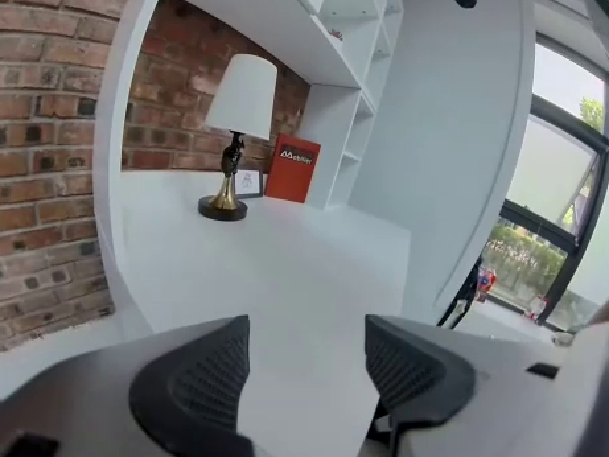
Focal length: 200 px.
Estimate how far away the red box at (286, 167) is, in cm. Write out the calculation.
Physical size ≈ 17.2 cm
Edges: (271, 164), (312, 174)
Size in pixels = √((312 − 271)² + (174 − 164)²) = 42 px
Depth = focal length × physical size ÷ size in pixels = 200 × 17.2 ÷ 42 = 81.9 cm
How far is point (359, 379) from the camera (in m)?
0.184
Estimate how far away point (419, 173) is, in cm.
112.7
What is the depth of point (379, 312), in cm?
30.8
